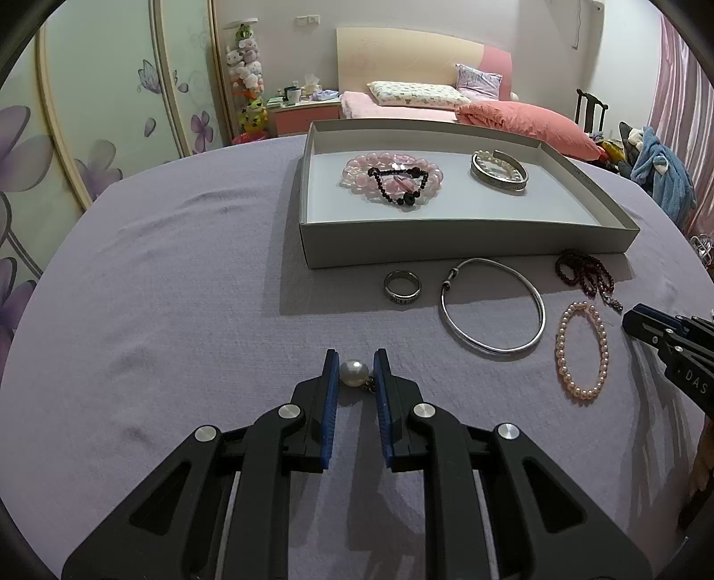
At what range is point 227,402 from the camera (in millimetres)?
111

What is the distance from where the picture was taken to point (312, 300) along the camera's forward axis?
0.490 ft

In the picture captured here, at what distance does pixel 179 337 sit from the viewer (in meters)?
0.13

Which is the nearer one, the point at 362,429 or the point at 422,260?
the point at 362,429

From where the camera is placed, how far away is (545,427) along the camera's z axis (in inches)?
3.90

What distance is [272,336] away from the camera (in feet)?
0.44

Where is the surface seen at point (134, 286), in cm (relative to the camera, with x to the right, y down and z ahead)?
(-16.7, -0.3, 15.6)

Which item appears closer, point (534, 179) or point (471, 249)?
point (471, 249)

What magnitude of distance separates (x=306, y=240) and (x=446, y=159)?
0.710 ft

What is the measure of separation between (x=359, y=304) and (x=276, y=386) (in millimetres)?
61

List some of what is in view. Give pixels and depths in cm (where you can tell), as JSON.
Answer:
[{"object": "bed", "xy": [446, 107], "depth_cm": 141.6}, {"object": "pearl earring", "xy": [354, 373], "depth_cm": 11.5}, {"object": "silver hoop bangle", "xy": [493, 305]}, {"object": "pink pearl bracelet", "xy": [583, 353]}, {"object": "silver ring", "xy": [403, 287]}, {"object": "pink bead bracelet", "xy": [393, 176]}]

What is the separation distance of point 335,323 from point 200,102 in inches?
71.32

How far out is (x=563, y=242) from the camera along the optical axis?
0.532 ft

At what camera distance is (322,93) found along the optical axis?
5.169 feet

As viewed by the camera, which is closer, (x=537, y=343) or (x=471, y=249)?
(x=537, y=343)

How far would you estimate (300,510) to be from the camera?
0.08 meters

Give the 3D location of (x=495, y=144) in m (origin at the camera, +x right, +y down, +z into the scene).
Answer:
(0.179, -0.188, 0.288)

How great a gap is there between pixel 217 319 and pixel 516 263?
0.20 m
